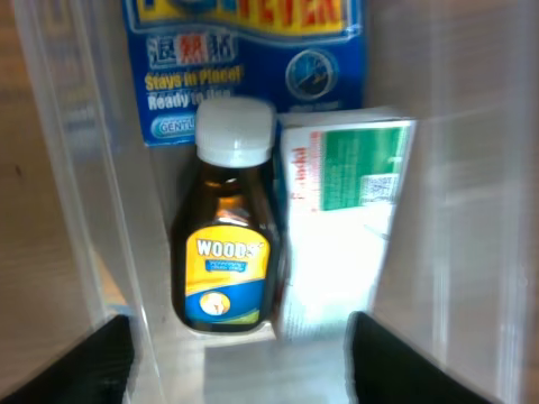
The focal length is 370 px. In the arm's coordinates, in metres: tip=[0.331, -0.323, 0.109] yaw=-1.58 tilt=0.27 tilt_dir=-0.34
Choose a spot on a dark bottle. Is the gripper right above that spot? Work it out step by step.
Dark bottle: pixel (224, 233)
Spot straight below the gripper: (218, 251)
Error right in the image ≈ 0.002 m
Error up in the image ≈ 0.008 m
Image right, in the arm's axes = (cos(yaw), sin(yaw)) = (cos(-1.58), sin(-1.58)) = (-0.009, -1.000)
Image up, in the arm's axes = (-sin(yaw), cos(yaw)) = (1.000, -0.009)
Move = error right × image right + error up × image up = 0.002 × (-0.009, -1.000) + 0.008 × (1.000, -0.009) = (0.008, -0.002) m
Target = tip + move = (0.331, -0.323) + (0.008, -0.002) = (0.339, -0.325) m
Length of the move = √(0.008² + (-0.002)²) = 0.008 m
Lined up (within 0.02 m)? 0.008 < 0.02, so yes
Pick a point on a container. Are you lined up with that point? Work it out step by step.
Container: pixel (456, 49)
Spot straight below the gripper: (218, 251)
Error right in the image ≈ 0.130 m
Error up in the image ≈ 0.096 m
Image right, in the arm's axes = (cos(yaw), sin(yaw)) = (cos(-1.58), sin(-1.58)) = (-0.009, -1.000)
Image up, in the arm's axes = (-sin(yaw), cos(yaw)) = (1.000, -0.009)
Move = error right × image right + error up × image up = 0.130 × (-0.009, -1.000) + 0.096 × (1.000, -0.009) = (0.095, -0.131) m
Target = tip + move = (0.331, -0.323) + (0.095, -0.131) = (0.426, -0.454) m
Length of the move = √(0.095² + (-0.131)²) = 0.162 m
Lined up (within 0.02 m)? 0.162 ≥ 0.02, so no
